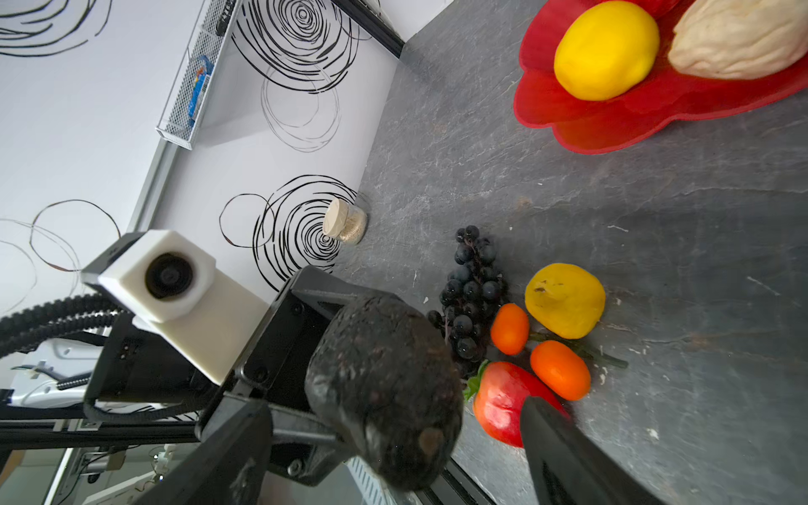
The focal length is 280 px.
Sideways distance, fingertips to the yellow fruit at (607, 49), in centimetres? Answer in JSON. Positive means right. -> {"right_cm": 18.1}
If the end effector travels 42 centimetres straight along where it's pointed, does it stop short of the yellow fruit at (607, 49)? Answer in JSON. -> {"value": false}
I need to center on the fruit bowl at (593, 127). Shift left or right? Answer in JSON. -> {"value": "right"}
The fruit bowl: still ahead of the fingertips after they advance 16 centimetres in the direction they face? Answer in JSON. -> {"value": true}
